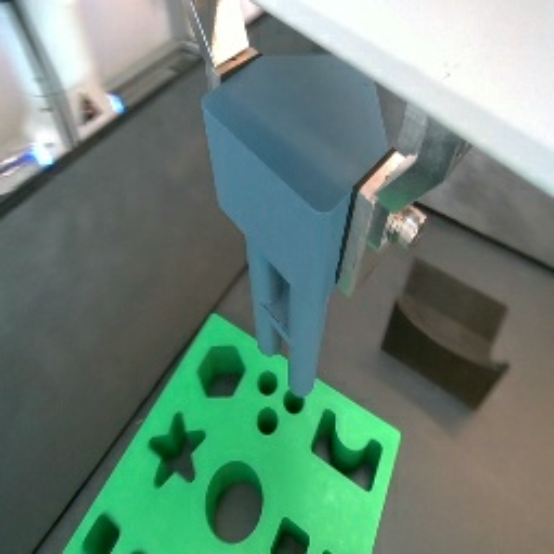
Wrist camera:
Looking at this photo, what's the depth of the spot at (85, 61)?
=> Somewhere near 19.7 inches.
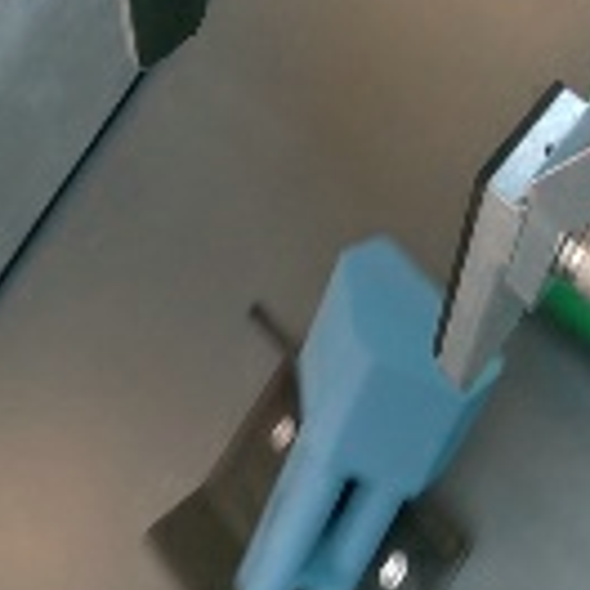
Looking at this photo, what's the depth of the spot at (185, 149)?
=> Somewhere near 16.7 inches.
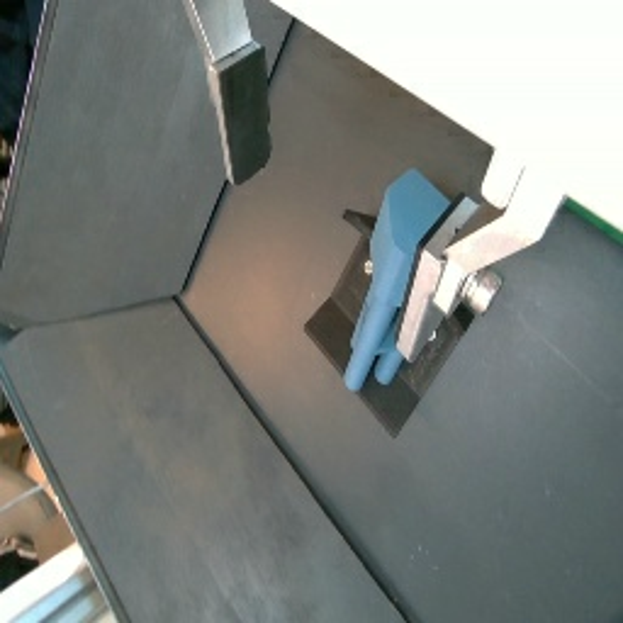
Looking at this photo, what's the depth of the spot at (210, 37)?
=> Somewhere near 5.2 inches.
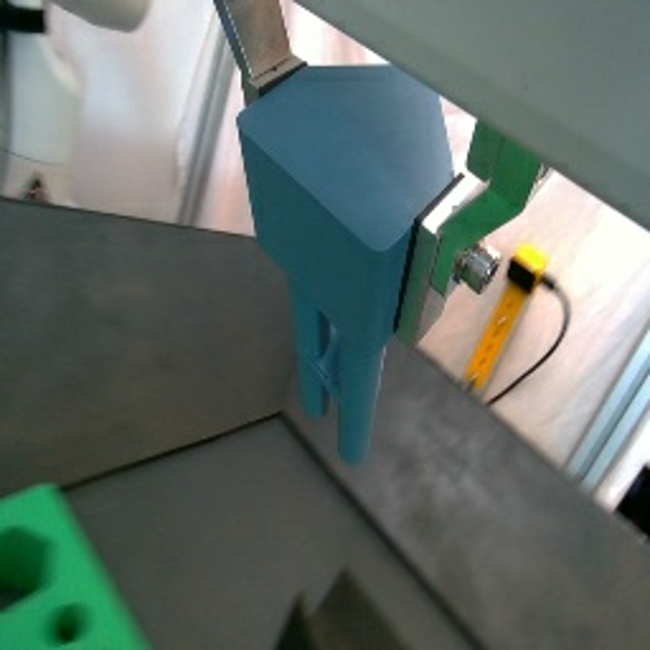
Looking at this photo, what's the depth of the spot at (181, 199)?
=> Somewhere near 41.2 inches.
